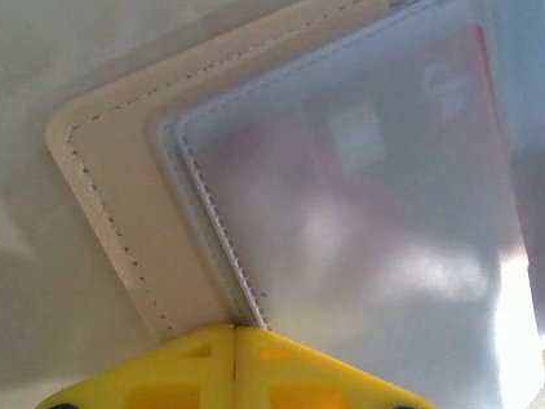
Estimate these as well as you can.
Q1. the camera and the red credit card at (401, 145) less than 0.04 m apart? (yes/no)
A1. No

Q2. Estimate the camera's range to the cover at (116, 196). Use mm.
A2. 80

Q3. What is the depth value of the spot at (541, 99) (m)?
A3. 0.111

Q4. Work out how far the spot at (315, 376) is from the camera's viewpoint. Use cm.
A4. 7.5

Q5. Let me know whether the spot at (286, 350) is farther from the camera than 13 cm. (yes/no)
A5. No

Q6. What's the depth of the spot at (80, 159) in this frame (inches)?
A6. 2.9

